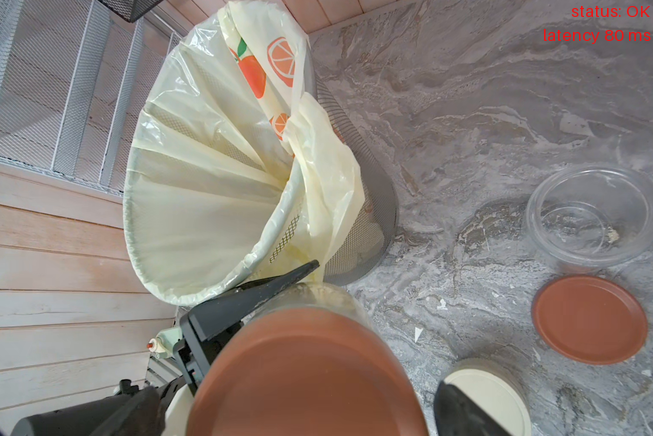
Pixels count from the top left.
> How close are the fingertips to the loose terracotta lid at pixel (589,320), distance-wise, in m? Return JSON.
{"value_m": 0.349}
